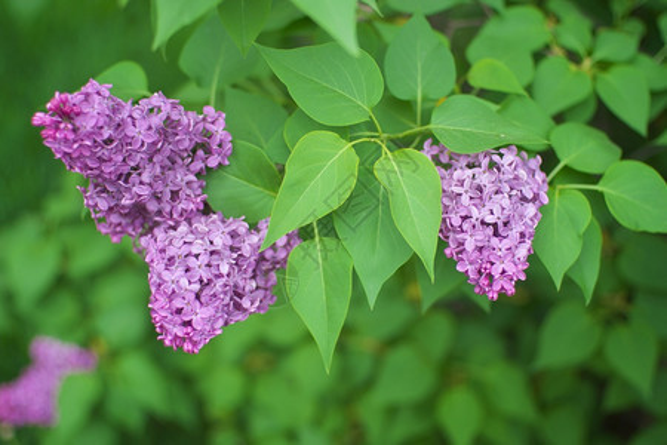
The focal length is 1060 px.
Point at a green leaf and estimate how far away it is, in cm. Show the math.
Pixel: (371, 235)
Opposite edges: (360, 168), (374, 304)
Size in pixels = sqrt((374 - 360)**2 + (304 - 168)**2) = 137 px
True size ~ 7.0 cm
Depth = focal length * true size / size in pixels = 1060 * 7.0 / 137 = 54.2 cm
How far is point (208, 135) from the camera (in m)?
0.573
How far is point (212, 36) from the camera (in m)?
0.668
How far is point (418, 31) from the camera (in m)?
0.592
